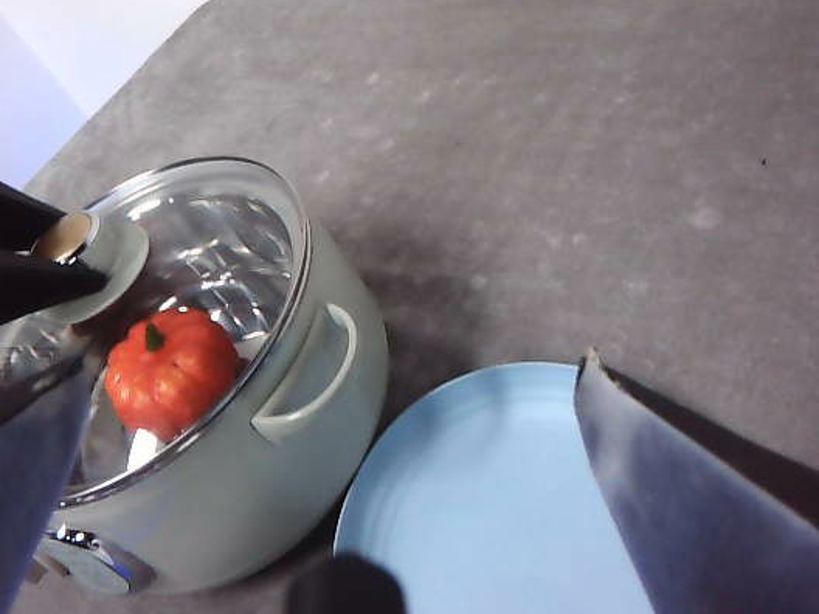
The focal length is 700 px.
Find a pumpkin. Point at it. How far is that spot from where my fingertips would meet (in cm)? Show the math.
Where the fingertips would meet: at (334, 374), depth ≈ 13.4 cm
Pumpkin: at (169, 368), depth ≈ 40.9 cm
Ahead = object depth − fingertip depth = 40.9 − 13.4 = 27.5 cm
Right of the fingertips ≈ -9.6 cm
Down from the fingertips ≈ 4.9 cm
Distance = √(ahead² + right² + down²) = √(27.5² + (-9.6)² + 4.9²) = 29.5 cm
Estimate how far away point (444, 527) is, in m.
0.380
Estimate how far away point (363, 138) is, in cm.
65.7
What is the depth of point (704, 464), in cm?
9.2
